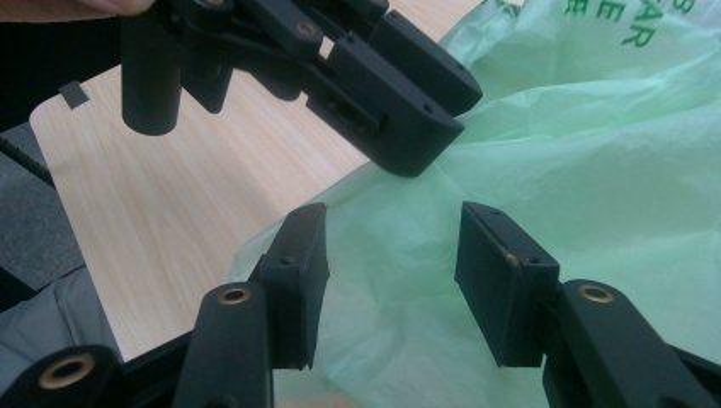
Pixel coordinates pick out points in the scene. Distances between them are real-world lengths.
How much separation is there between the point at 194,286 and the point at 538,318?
268 mm

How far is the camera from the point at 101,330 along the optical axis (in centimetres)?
29.5

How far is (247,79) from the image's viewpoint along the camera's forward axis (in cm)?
40.4

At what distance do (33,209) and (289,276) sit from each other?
1491 millimetres

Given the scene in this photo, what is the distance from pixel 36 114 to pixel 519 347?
20.70 inches

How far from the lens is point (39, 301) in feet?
1.018

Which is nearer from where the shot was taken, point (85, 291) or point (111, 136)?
point (85, 291)

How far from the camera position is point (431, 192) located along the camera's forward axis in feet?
0.460

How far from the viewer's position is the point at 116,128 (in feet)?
1.254

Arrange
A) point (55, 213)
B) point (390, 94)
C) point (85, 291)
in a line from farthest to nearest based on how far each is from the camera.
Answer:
point (55, 213) → point (85, 291) → point (390, 94)

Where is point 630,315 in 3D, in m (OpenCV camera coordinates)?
(0.044, 0.018, 0.060)

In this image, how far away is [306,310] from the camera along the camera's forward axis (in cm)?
7.3

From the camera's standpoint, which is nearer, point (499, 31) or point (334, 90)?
point (334, 90)

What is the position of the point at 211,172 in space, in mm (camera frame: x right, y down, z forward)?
(-137, -29, 339)

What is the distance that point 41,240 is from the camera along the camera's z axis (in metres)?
1.097

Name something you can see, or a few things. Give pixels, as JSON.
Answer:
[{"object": "film", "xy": [597, 170]}]

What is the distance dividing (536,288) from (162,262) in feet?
0.976

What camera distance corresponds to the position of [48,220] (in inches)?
44.58
